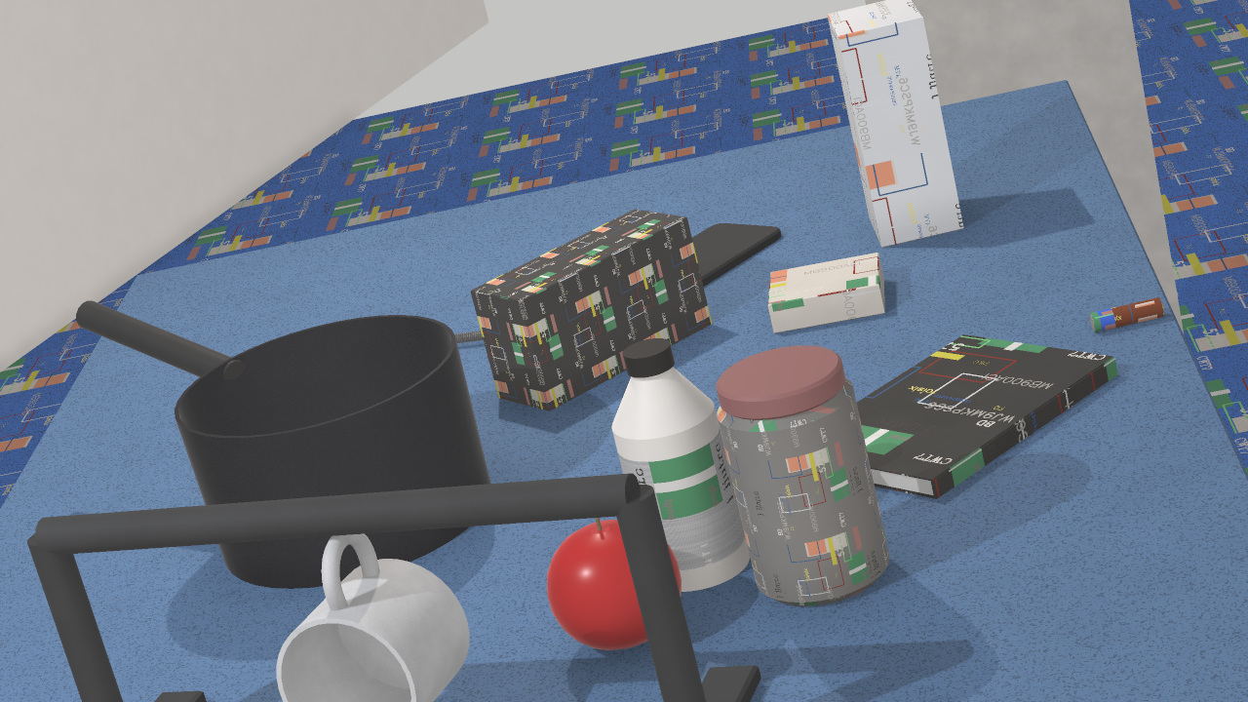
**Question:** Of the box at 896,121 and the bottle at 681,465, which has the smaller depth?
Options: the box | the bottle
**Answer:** the bottle

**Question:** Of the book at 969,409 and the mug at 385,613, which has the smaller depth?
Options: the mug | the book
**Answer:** the mug

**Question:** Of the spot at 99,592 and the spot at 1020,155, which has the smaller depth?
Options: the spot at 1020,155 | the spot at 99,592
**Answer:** the spot at 99,592

